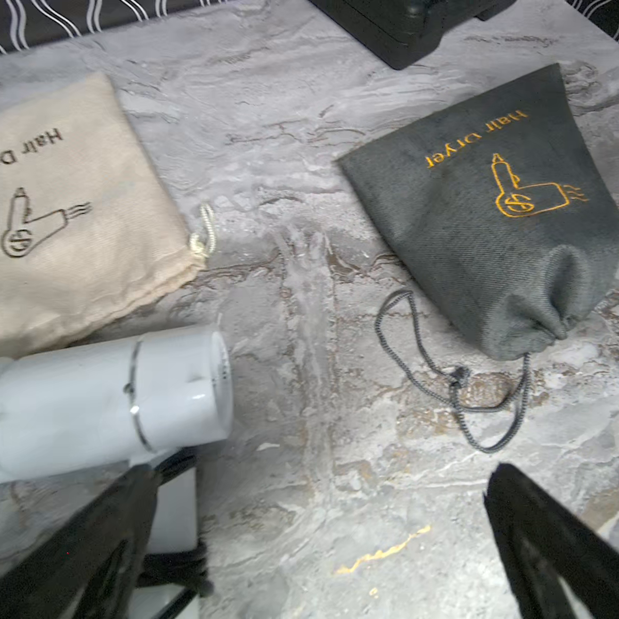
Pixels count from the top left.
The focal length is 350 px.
**Which way should the gripper drift, left or right, to steer clear of the dark grey pouch? Answer in JSON.**
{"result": "left"}

**Does the dark grey pouch come after or before the image centre in a right-to-left scan? Answer in JSON.**
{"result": "before"}

